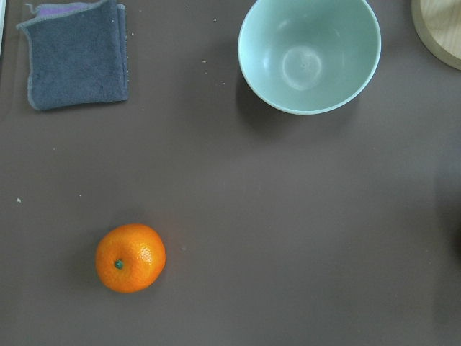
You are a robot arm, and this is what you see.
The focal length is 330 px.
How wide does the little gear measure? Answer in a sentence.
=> No little gear in view, so I can't say.
the orange how wide
Tell me briefly.
=> The orange: about 7.2 centimeters.
